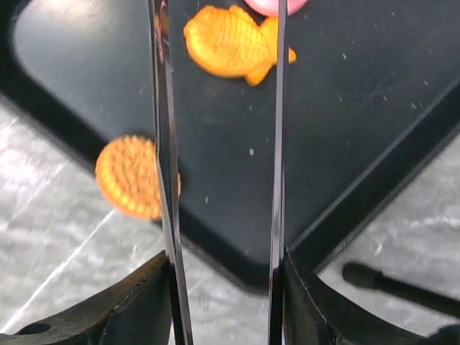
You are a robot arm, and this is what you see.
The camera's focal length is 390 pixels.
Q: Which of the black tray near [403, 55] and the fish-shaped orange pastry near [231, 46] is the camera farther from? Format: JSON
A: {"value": "black tray"}
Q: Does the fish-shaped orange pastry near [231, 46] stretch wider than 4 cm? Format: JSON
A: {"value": true}
